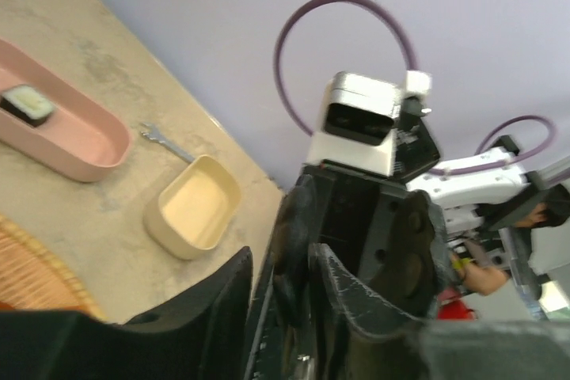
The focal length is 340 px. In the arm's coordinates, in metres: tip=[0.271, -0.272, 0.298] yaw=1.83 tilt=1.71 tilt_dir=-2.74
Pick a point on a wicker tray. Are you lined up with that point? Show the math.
Wicker tray: at (24, 279)
Going straight down, the gripper lands: below the picture
Offset right in the picture ≈ -0.069 m
Offset up in the picture ≈ 0.092 m
Picture right, in the arm's axes = (cos(yaw), sin(yaw)) = (cos(1.83), sin(1.83)) = (-0.256, 0.967)
Picture up, in the arm's axes = (-sin(yaw), cos(yaw)) = (-0.967, -0.256)
Move = offset right × picture right + offset up × picture up = -0.069 × (-0.256, 0.967) + 0.092 × (-0.967, -0.256) = (-0.071, -0.090) m
Goal = tip + move = (0.271, -0.272) + (-0.071, -0.090) = (0.200, -0.362) m
Length of the move = √((-0.071)² + (-0.090)²) = 0.115 m
Lined up (within 0.02 m)? 0.115 ≥ 0.02, so no
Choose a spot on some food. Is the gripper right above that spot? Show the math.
Food: at (22, 102)
Going straight down, the gripper lands: below the picture
Offset right in the picture ≈ -0.181 m
Offset up in the picture ≈ 0.256 m
Picture right, in the arm's axes = (cos(yaw), sin(yaw)) = (cos(1.83), sin(1.83)) = (-0.256, 0.967)
Picture up, in the arm's axes = (-sin(yaw), cos(yaw)) = (-0.967, -0.256)
Move = offset right × picture right + offset up × picture up = -0.181 × (-0.256, 0.967) + 0.256 × (-0.967, -0.256) = (-0.201, -0.241) m
Goal = tip + move = (0.271, -0.272) + (-0.201, -0.241) = (0.070, -0.513) m
Length of the move = √((-0.201)² + (-0.241)²) = 0.314 m
Lined up (within 0.02 m)? 0.314 ≥ 0.02, so no
